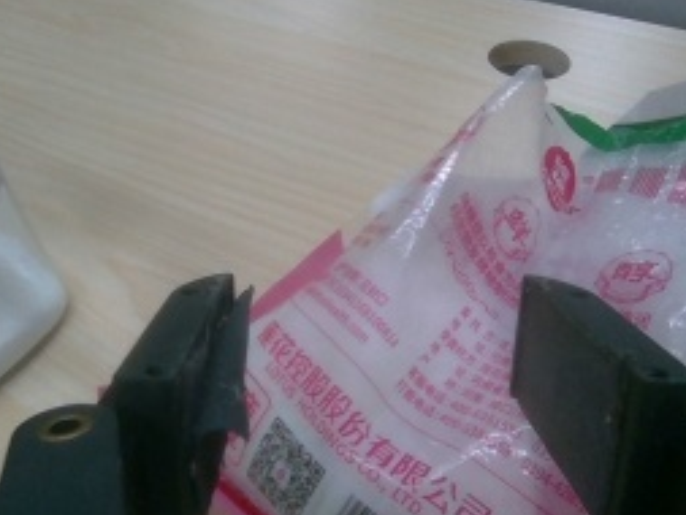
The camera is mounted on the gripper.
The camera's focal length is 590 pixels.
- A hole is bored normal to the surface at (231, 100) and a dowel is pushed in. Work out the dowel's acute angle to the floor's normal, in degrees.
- 0°.
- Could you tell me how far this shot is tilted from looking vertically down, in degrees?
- 43°.
